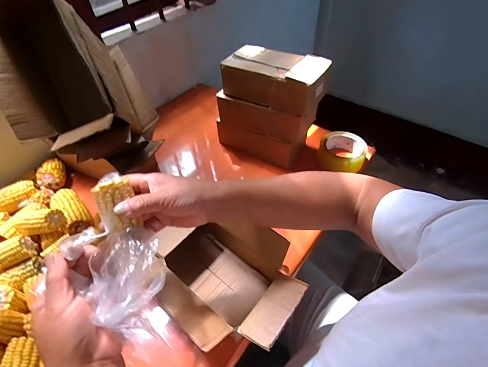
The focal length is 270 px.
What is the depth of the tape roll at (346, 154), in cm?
66.2
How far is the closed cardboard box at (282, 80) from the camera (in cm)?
59.0
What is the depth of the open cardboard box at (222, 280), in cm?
42.4
